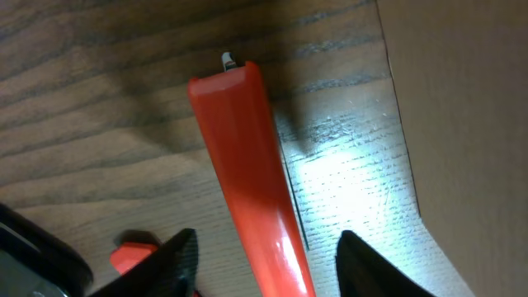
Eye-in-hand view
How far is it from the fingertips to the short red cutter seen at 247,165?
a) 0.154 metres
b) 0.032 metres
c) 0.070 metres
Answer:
b) 0.032 metres
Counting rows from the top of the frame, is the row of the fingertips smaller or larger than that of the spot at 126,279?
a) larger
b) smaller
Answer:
b) smaller
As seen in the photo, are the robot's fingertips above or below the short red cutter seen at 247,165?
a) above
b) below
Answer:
b) below
